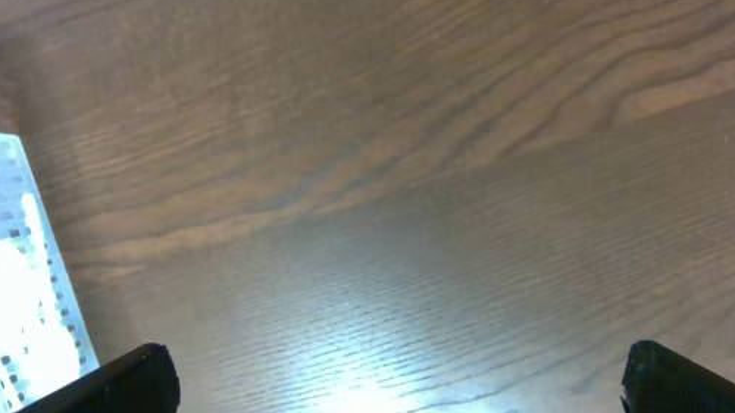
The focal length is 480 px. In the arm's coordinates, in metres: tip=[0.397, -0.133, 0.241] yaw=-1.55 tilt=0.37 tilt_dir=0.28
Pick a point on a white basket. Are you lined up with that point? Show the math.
White basket: at (8, 343)
Where the gripper would land: (427, 230)
Error right in the image ~ -0.276 m
Error up in the image ~ -0.072 m
Image right, in the arm's axes = (cos(yaw), sin(yaw)) = (cos(-1.55), sin(-1.55)) = (0.021, -1.000)
Image up, in the arm's axes = (-sin(yaw), cos(yaw)) = (1.000, 0.021)
Move = error right * image right + error up * image up = -0.276 * (0.021, -1.000) + (-0.072) * (1.000, 0.021) = (-0.078, 0.274) m
Target = tip + move = (0.397, -0.133) + (-0.078, 0.274) = (0.319, 0.141) m
Length of the move = sqrt((-0.078)**2 + 0.274**2) = 0.285 m
Lined up (within 0.02 m)? 0.285 >= 0.02, so no
